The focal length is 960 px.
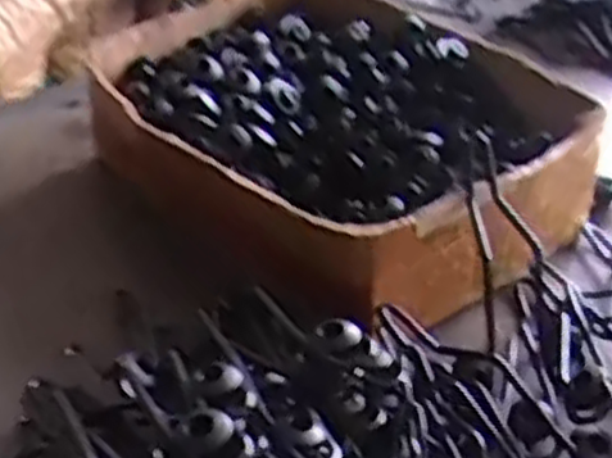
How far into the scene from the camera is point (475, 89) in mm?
902

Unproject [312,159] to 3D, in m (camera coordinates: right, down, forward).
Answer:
(0.006, -0.061, 0.855)

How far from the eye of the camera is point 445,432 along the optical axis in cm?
67.1

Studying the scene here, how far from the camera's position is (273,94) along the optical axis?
34.56 inches

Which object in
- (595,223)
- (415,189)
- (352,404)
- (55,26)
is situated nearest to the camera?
(352,404)

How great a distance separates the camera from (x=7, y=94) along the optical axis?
6.378 ft

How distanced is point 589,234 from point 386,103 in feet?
0.763

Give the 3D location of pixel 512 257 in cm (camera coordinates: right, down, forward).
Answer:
(18.2, 2.5, 84.8)

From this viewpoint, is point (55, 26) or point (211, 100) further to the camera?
point (55, 26)

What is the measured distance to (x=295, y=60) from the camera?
91.4 centimetres

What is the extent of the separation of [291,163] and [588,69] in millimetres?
502

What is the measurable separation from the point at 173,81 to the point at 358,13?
20.5 cm

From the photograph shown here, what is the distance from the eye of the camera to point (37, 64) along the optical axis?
6.564 ft

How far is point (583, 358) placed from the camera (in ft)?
2.472

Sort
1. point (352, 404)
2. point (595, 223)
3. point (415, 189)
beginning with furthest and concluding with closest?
point (595, 223)
point (415, 189)
point (352, 404)

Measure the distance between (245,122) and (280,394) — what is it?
0.295m

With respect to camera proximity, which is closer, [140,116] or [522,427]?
[522,427]

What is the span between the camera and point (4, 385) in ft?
2.431

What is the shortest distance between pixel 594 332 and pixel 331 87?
318 millimetres

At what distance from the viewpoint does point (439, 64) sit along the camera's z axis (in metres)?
0.930

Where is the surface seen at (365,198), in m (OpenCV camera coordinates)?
(0.052, -0.027, 0.855)

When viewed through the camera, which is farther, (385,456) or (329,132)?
(329,132)

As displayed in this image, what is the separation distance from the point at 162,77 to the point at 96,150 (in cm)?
12.3
